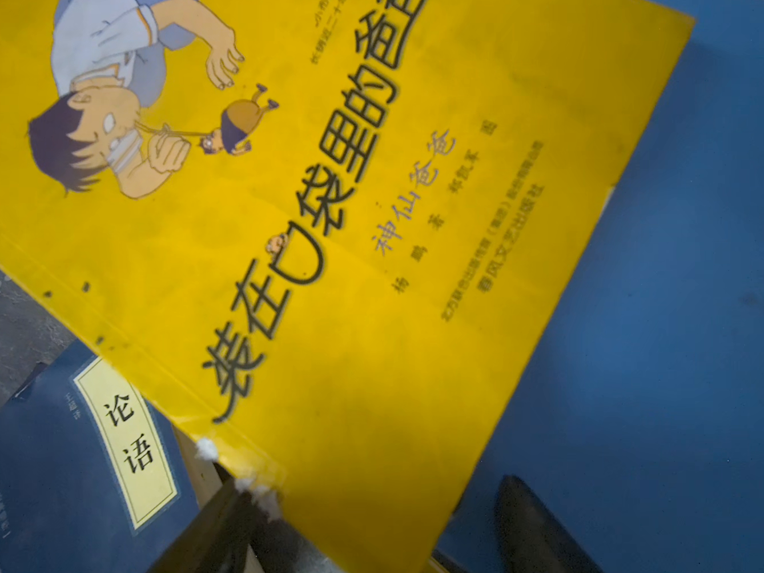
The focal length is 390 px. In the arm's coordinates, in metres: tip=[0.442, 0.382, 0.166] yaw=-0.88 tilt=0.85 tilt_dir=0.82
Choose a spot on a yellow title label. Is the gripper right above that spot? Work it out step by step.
Yellow title label: pixel (124, 419)
Where the gripper would land: (365, 501)
Offset right in the picture: about -0.156 m
Offset up in the picture: about 0.025 m
Picture right, in the arm's axes = (cos(yaw), sin(yaw)) = (cos(-0.88), sin(-0.88)) = (0.637, -0.771)
Picture up, in the arm's axes = (-sin(yaw), cos(yaw)) = (0.771, 0.637)
Move = offset right * picture right + offset up * picture up = -0.156 * (0.637, -0.771) + 0.025 * (0.771, 0.637) = (-0.080, 0.136) m
Goal = tip + move = (0.442, 0.382) + (-0.080, 0.136) = (0.362, 0.518) m
Distance to move = sqrt((-0.080)^2 + 0.136^2) = 0.158 m
Lined up (within 0.02 m)? 0.158 >= 0.02, so no
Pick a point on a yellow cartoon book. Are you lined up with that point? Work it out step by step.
Yellow cartoon book: pixel (284, 160)
Where the gripper would land: (365, 501)
Offset right in the picture: about -0.019 m
Offset up in the picture: about 0.079 m
Picture right, in the arm's axes = (cos(yaw), sin(yaw)) = (cos(-0.88), sin(-0.88)) = (0.637, -0.771)
Picture up, in the arm's axes = (-sin(yaw), cos(yaw)) = (0.771, 0.637)
Move = offset right * picture right + offset up * picture up = -0.019 * (0.637, -0.771) + 0.079 * (0.771, 0.637) = (0.049, 0.065) m
Goal = tip + move = (0.442, 0.382) + (0.049, 0.065) = (0.491, 0.447) m
Distance to move = sqrt(0.049^2 + 0.065^2) = 0.081 m
Lined up (within 0.02 m)? 0.081 >= 0.02, so no
